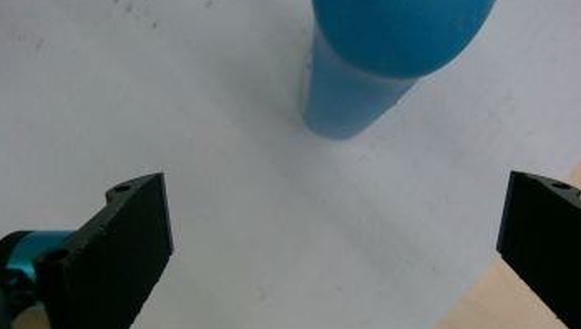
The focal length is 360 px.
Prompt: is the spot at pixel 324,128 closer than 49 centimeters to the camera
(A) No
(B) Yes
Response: B

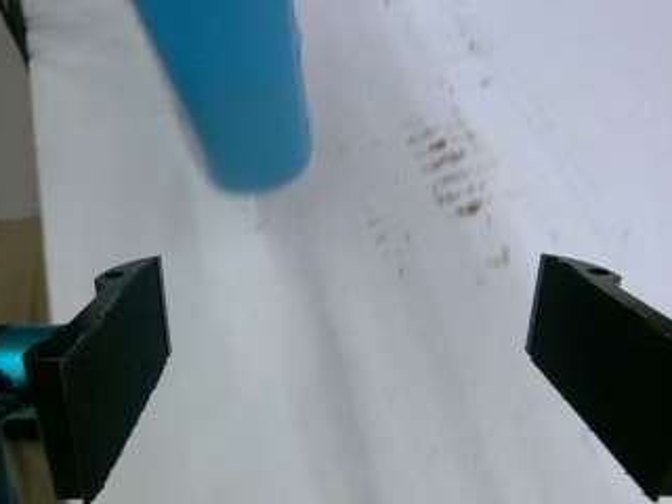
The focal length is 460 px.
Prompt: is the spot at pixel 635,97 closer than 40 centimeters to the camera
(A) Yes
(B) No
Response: A

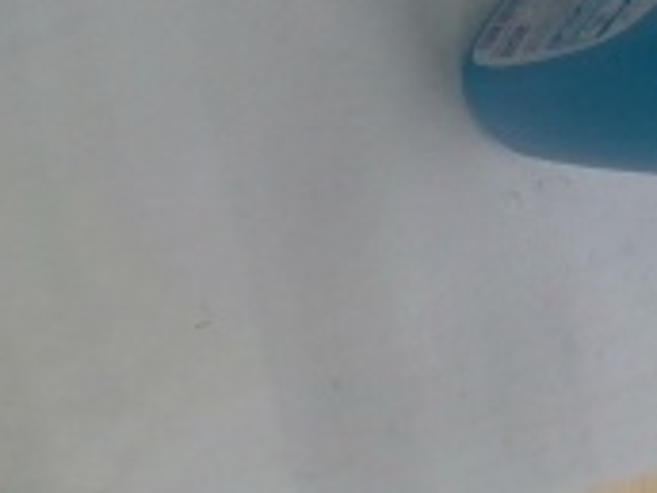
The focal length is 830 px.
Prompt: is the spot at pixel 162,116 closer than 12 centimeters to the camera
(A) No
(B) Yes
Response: A

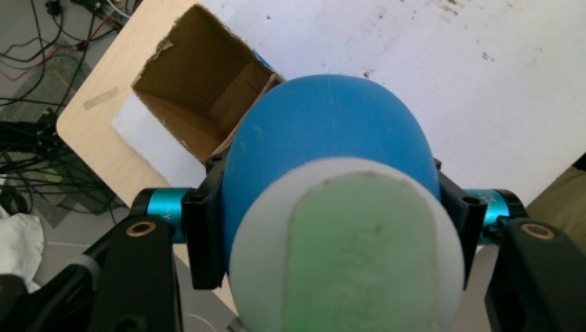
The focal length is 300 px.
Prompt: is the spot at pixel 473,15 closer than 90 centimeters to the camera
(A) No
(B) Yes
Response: B

